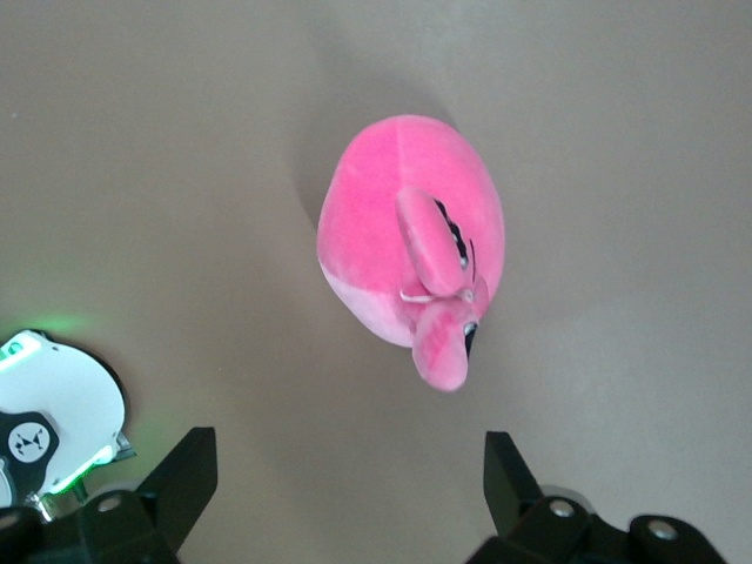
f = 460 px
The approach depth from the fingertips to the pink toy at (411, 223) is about 8.9 centimetres.
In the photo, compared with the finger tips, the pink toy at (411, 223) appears higher.
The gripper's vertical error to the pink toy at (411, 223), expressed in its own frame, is 8.9 centimetres up.
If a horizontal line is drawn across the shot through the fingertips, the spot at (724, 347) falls above it.
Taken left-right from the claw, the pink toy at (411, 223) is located 2.8 centimetres to the right.
